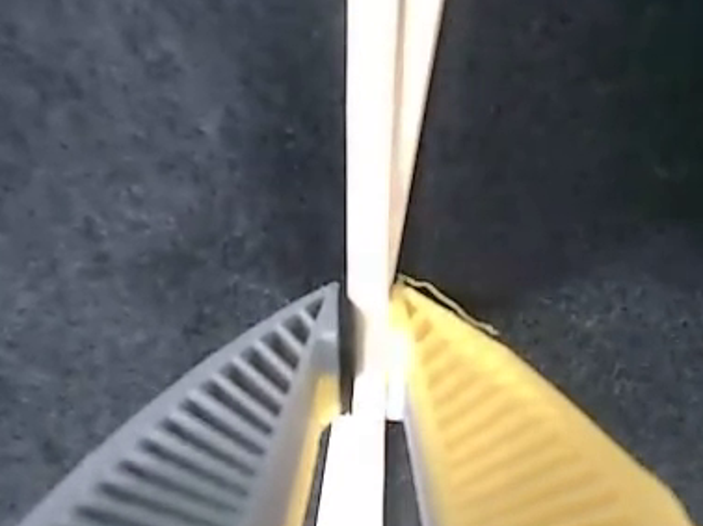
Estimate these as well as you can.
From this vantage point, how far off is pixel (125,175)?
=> around 11.3 centimetres
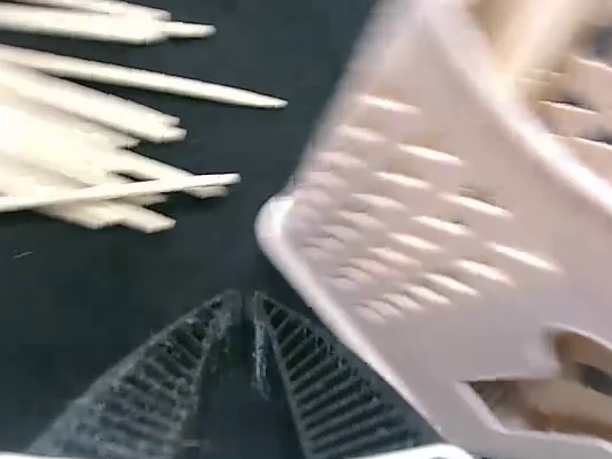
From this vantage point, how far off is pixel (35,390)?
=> around 19.7 centimetres
